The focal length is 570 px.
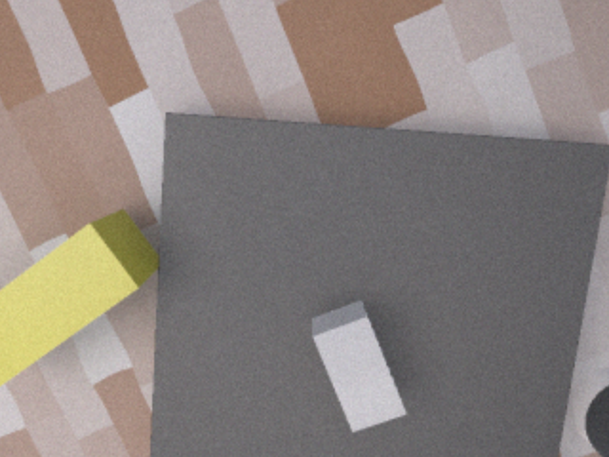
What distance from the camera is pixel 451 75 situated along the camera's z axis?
301 millimetres

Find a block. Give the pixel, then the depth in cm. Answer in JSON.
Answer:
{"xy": [48, 303], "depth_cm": 26.6}

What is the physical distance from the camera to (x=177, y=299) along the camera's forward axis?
0.30m

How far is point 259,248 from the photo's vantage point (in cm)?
29.5

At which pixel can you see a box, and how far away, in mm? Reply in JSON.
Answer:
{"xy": [431, 286], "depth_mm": 299}

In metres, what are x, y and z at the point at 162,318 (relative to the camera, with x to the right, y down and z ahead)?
(-0.076, 0.049, 0.301)

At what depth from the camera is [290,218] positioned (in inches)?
11.51

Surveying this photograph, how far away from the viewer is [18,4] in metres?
0.29

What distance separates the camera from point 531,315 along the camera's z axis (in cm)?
30.2

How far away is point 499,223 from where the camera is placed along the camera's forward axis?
294 mm

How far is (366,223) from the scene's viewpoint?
293 millimetres
